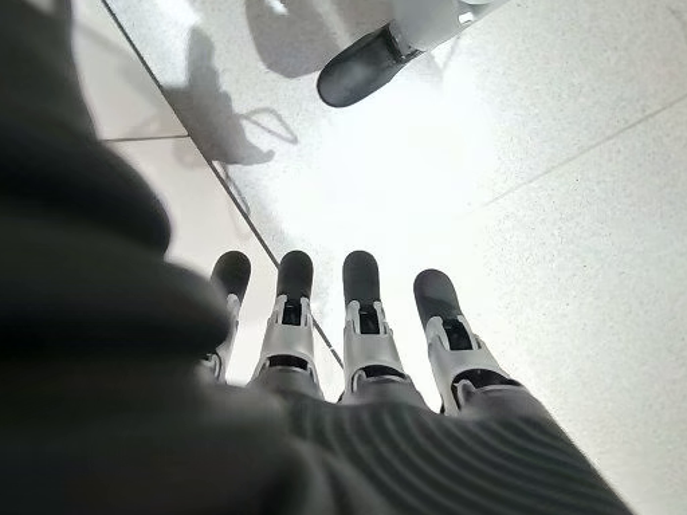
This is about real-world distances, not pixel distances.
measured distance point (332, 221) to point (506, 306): 27.3 cm.
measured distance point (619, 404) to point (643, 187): 31.8 cm.
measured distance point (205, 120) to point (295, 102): 11.9 cm.
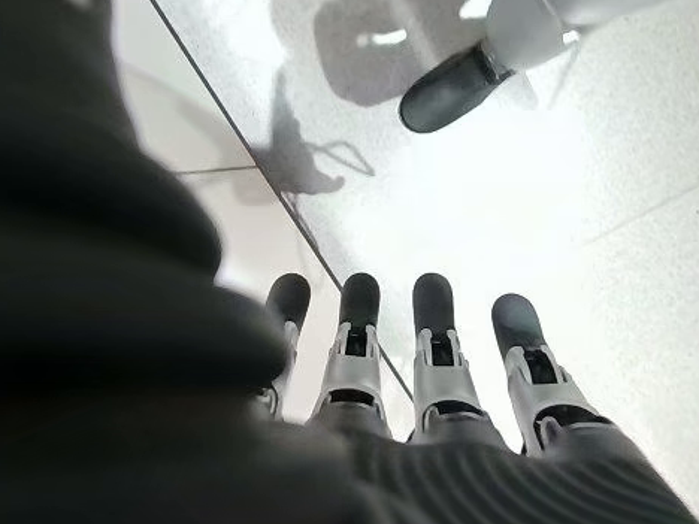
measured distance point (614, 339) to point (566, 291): 8.5 cm.
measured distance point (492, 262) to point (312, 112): 27.5 cm.
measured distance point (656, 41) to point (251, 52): 43.7 cm.
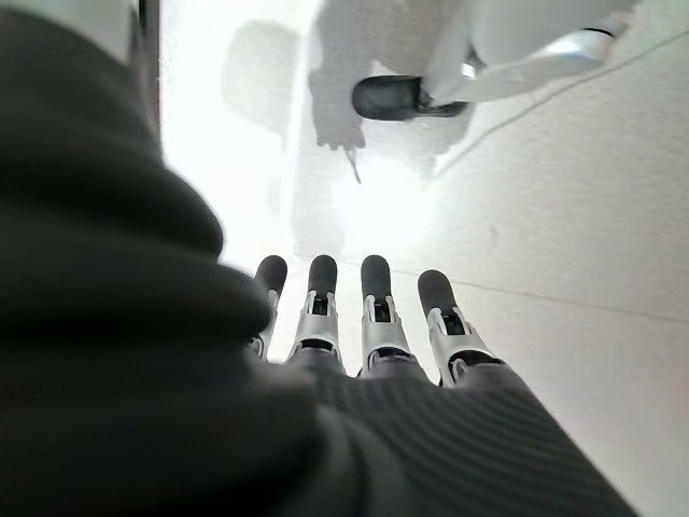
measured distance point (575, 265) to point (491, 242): 14.5 cm.
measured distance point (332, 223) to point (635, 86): 49.0 cm.
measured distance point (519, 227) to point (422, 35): 33.5 cm.
